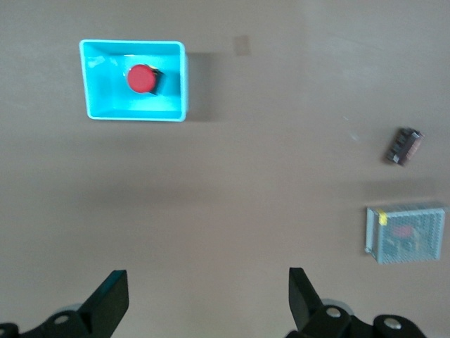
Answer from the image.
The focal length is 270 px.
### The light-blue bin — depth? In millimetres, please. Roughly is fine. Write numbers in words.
four hundred forty-nine millimetres

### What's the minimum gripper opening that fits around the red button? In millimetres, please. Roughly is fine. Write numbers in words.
forty-two millimetres

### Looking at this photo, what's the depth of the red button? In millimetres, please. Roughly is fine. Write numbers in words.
three hundred seventy-eight millimetres

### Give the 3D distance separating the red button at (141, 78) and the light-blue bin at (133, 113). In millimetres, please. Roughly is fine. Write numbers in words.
eighty-five millimetres

